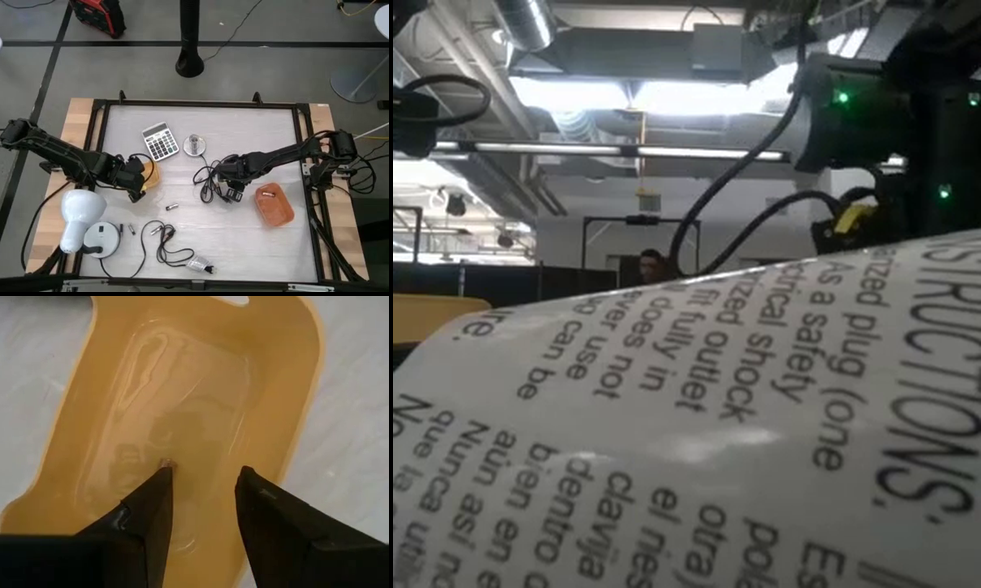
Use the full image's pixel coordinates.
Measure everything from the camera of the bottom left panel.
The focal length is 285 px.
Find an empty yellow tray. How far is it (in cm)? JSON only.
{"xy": [237, 369], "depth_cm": 17.0}
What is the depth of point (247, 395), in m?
0.169
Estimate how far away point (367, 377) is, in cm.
17.1
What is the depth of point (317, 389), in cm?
17.3
